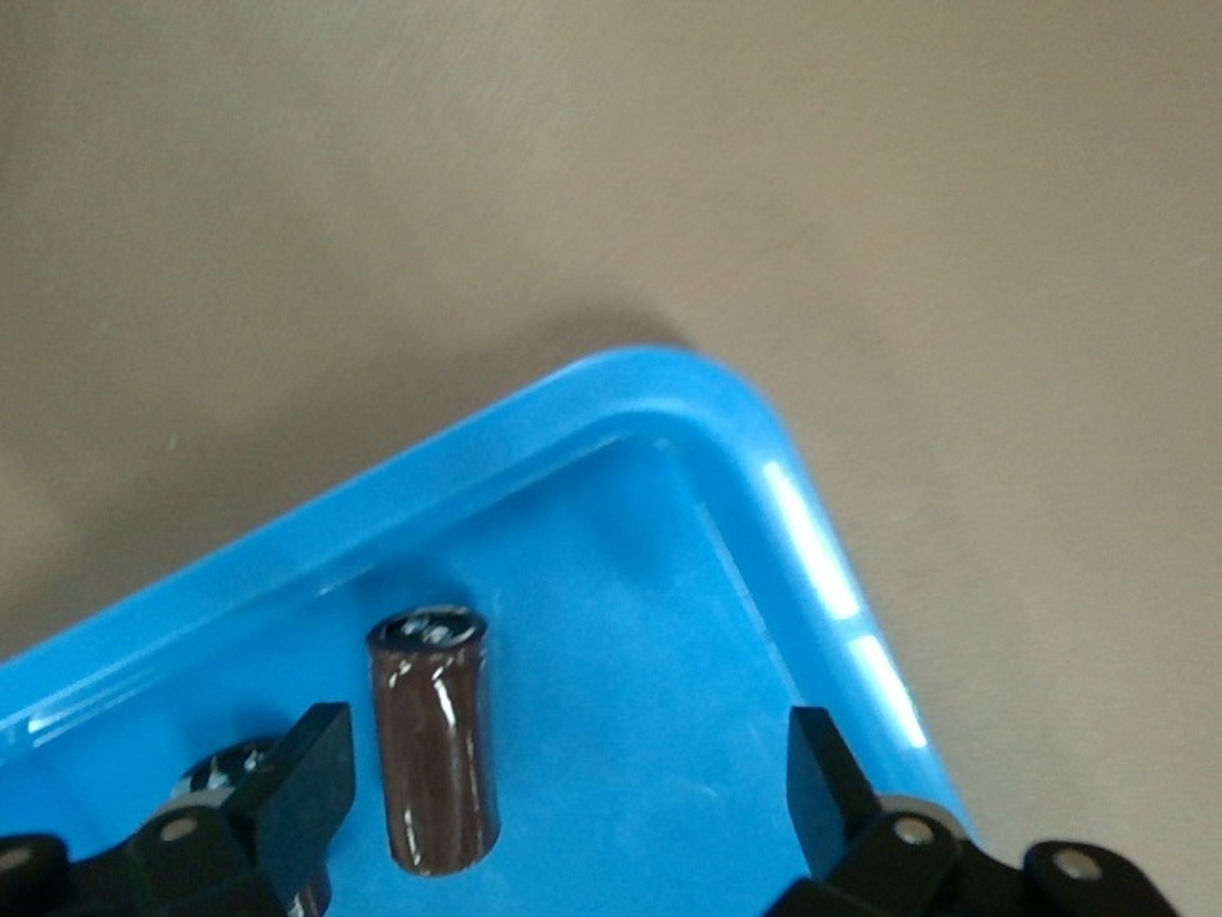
The longest measurement of the brown electrolytic capacitor near column 434, row 734 is around 0.06m.
The brown electrolytic capacitor near column 434, row 734 sits 0.17m from the camera.
